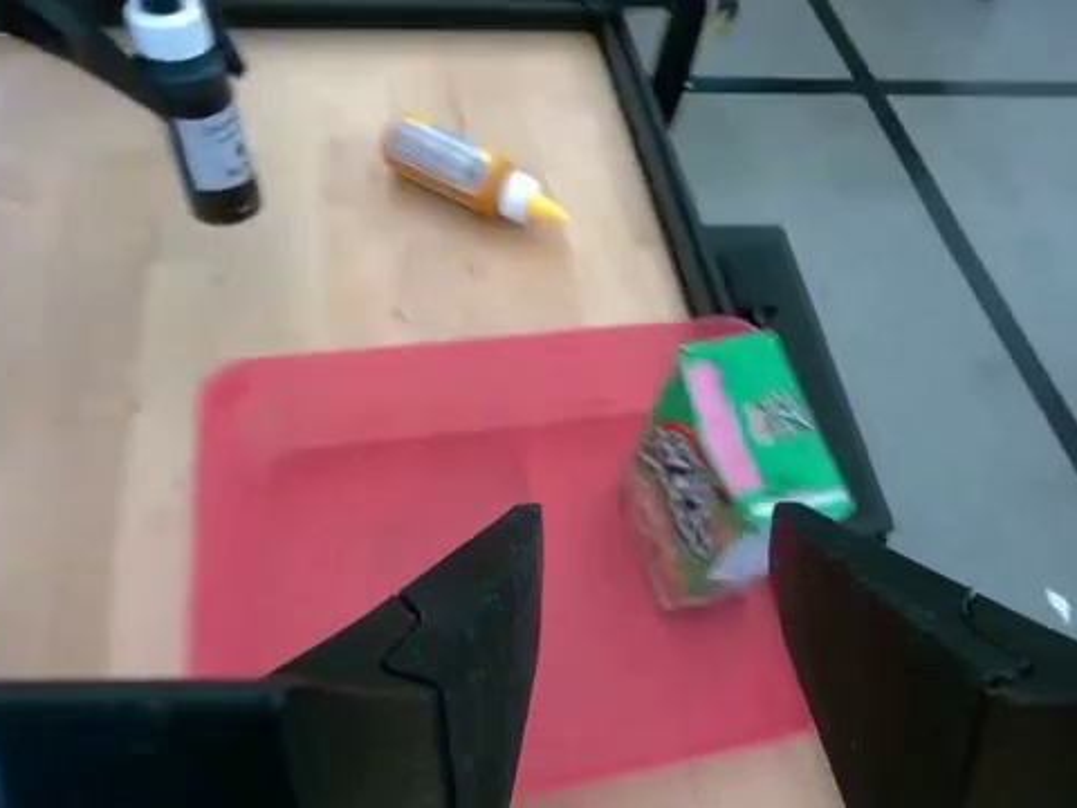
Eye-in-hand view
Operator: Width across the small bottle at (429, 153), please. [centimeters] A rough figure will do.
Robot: about 3 cm
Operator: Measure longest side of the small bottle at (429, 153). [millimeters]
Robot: about 118 mm
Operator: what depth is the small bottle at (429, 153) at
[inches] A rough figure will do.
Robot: about 17 in
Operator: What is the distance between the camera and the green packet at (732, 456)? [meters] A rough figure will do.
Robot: about 0.25 m
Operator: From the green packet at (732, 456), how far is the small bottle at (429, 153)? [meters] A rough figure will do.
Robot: about 0.28 m
